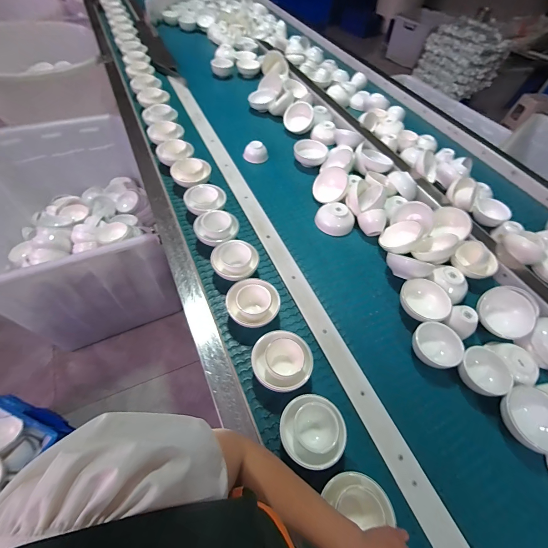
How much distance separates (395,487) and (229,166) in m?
0.948

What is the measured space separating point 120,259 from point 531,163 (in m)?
2.479

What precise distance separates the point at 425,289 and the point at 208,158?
0.789 meters

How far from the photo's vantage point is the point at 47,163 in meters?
1.446

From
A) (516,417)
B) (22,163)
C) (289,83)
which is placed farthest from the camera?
(22,163)

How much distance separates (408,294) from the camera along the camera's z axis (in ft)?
2.274

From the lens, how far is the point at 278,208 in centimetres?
87.4

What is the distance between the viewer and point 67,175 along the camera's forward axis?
153.4 centimetres

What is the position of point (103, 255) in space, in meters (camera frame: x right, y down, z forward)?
(-0.584, -0.061, 0.971)

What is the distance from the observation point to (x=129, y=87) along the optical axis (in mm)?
1141

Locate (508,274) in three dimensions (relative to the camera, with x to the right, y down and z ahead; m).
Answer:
(0.625, 0.004, 0.752)

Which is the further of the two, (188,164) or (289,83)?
(289,83)

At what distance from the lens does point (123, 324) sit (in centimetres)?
142.5

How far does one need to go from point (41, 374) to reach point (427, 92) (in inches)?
110.03

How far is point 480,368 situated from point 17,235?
6.518 ft

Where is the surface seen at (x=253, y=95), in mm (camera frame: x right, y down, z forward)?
(-82, -732, 1183)

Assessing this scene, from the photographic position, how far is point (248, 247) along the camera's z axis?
2.235ft

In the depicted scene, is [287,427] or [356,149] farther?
[356,149]

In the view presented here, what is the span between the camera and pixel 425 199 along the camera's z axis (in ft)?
2.946

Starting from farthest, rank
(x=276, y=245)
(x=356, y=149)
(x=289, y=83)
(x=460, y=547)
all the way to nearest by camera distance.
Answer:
(x=289, y=83) > (x=356, y=149) > (x=276, y=245) > (x=460, y=547)

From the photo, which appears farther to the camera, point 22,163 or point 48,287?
point 22,163

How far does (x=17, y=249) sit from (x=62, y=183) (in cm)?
64.6

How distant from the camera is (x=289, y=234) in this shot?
2.665 ft
